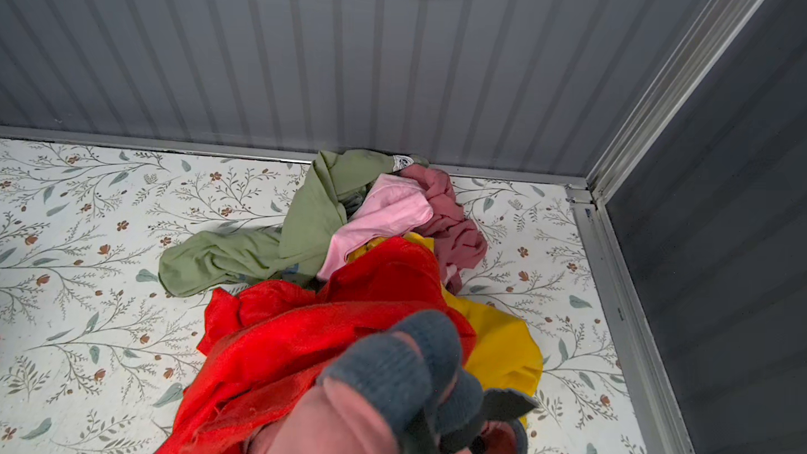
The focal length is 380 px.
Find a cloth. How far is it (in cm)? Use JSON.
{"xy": [455, 233], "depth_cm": 53.8}
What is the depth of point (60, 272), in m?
0.511
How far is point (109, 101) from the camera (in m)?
0.638
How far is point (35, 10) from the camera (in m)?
0.525
